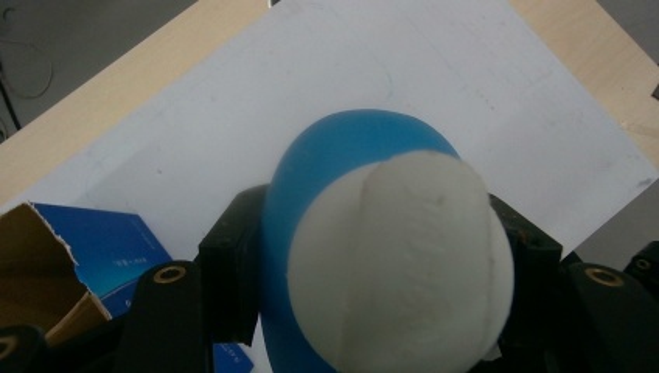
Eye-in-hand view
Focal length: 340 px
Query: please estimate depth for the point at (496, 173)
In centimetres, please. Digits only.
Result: 44.0
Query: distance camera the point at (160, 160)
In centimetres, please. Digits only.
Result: 44.8
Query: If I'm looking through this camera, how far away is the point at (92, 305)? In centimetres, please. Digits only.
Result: 28.7
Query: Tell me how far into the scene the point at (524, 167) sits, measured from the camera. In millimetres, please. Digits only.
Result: 441
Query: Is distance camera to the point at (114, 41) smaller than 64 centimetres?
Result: No
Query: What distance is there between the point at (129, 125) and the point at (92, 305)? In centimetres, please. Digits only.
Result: 25.7
